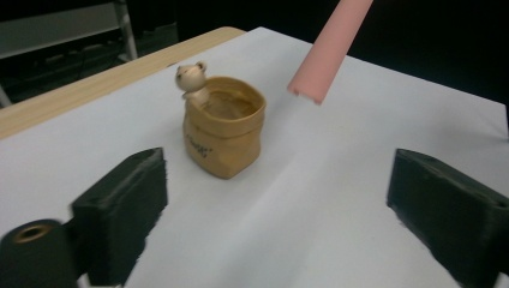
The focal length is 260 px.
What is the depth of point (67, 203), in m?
0.234
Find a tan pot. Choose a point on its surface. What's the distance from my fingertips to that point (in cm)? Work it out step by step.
Where the fingertips would meet: pixel (276, 161), depth ≈ 11.4 cm
Tan pot: pixel (223, 124), depth ≈ 22.1 cm
Ahead = object depth - fingertip depth = 22.1 - 11.4 = 10.7 cm
Right of the fingertips ≈ -3.6 cm
Down from the fingertips ≈ -2.4 cm
Straight-line distance = √(ahead² + right² + down²) = √(10.7² + (-3.6)² + (-2.4)²) = 11.5 cm
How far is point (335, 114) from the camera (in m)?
0.381
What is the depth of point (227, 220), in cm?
23.9
